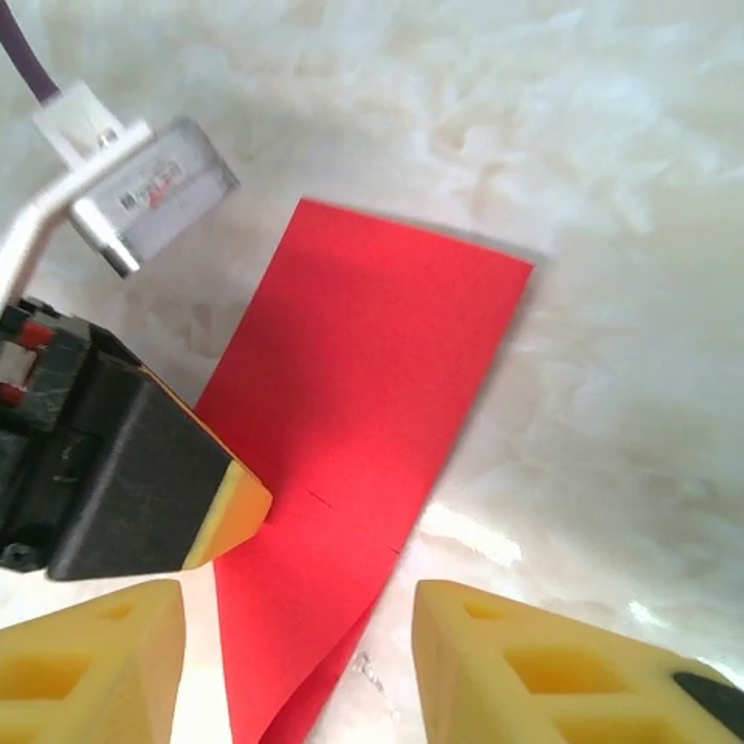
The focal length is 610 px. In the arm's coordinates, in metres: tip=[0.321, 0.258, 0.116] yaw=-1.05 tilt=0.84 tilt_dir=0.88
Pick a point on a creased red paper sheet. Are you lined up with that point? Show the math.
Creased red paper sheet: at (343, 388)
Spot straight below the gripper: (422, 594)
Offset right in the image ~ -0.022 m
Offset up in the image ~ 0.068 m
Image right, in the arm's axes = (cos(yaw), sin(yaw)) = (cos(-1.05), sin(-1.05)) = (0.498, -0.867)
Image up, in the arm's axes = (-sin(yaw), cos(yaw)) = (0.867, 0.498)
Move = offset right * image right + offset up * image up = -0.022 * (0.498, -0.867) + 0.068 * (0.867, 0.498) = (0.048, 0.053) m
New position = tip + move = (0.321, 0.258) + (0.048, 0.053) = (0.369, 0.311) m
Distance to move = sqrt(0.048**2 + 0.053**2) = 0.072 m
Lined up (within 0.02 m)? 0.072 >= 0.02, so no
